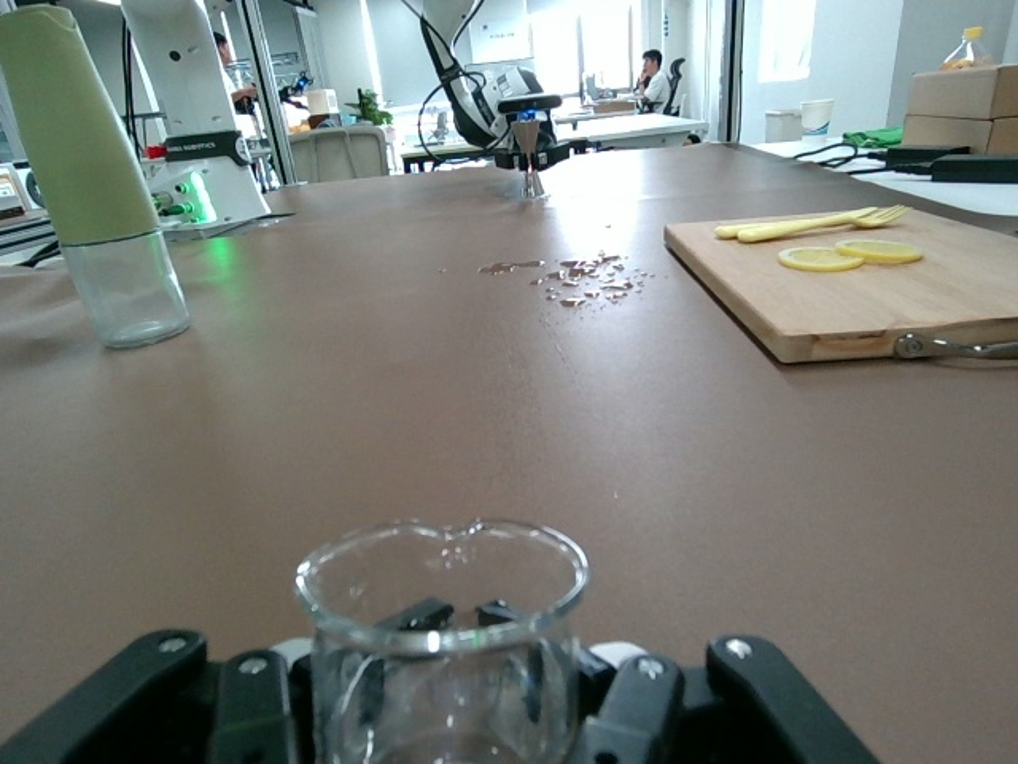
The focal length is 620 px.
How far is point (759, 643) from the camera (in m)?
0.11
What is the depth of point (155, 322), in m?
0.50
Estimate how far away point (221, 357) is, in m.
0.45
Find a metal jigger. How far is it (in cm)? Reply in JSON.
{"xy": [525, 128], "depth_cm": 94.8}
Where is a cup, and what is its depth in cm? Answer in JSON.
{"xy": [442, 653], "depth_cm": 10.7}
